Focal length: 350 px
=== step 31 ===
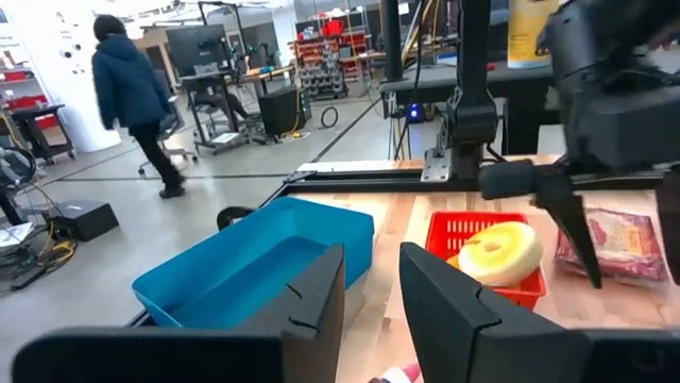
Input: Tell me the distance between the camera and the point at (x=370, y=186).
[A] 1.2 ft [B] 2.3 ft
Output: [B] 2.3 ft
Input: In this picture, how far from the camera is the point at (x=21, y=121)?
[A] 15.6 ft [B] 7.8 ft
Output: [A] 15.6 ft
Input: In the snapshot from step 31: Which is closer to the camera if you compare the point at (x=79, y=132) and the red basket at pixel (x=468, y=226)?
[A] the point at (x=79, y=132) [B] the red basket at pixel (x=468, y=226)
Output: [B] the red basket at pixel (x=468, y=226)
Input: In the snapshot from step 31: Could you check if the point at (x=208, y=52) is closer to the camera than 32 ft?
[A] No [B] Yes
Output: [B] Yes
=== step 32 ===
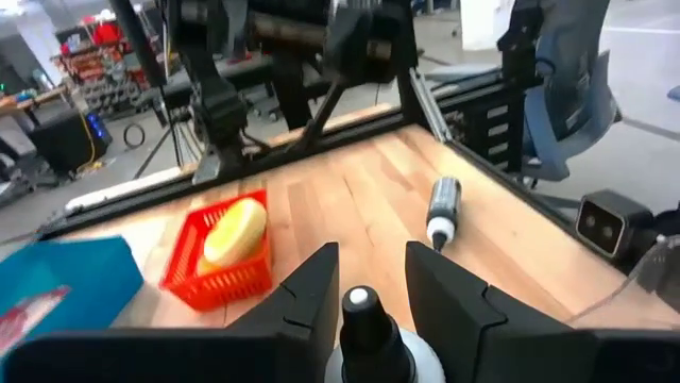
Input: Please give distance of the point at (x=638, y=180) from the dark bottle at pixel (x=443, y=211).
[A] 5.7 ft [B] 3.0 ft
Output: [A] 5.7 ft
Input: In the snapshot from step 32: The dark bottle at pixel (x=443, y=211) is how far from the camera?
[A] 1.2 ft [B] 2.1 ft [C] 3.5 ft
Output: [A] 1.2 ft
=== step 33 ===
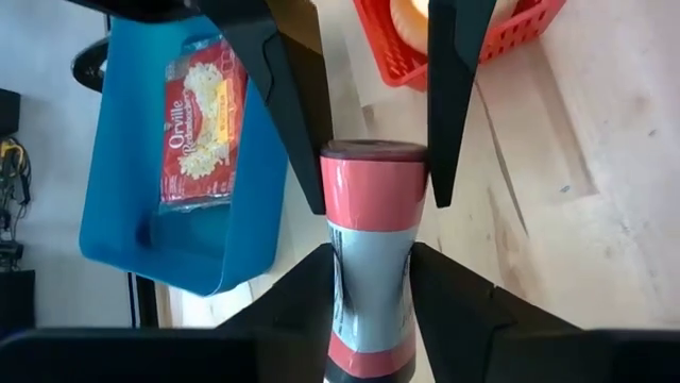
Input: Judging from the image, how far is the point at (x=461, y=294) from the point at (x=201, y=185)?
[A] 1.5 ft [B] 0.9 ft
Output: [B] 0.9 ft
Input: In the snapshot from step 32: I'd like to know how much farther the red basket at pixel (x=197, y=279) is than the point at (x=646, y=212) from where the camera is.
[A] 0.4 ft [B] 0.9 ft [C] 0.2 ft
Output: [C] 0.2 ft
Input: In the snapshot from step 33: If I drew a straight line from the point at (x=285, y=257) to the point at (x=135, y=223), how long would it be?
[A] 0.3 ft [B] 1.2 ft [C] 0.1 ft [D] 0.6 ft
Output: [D] 0.6 ft
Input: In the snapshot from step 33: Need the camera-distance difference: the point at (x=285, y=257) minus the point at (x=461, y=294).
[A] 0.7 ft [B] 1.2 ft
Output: [A] 0.7 ft
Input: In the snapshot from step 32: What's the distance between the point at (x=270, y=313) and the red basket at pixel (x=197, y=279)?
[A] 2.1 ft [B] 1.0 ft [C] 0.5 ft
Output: [B] 1.0 ft
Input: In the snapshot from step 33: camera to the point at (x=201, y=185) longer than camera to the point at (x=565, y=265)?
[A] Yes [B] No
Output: [A] Yes
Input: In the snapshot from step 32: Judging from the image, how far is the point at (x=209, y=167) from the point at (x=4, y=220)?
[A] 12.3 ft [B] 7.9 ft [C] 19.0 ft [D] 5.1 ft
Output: [A] 12.3 ft
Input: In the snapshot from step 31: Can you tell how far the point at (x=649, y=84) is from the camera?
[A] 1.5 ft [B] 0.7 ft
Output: [B] 0.7 ft
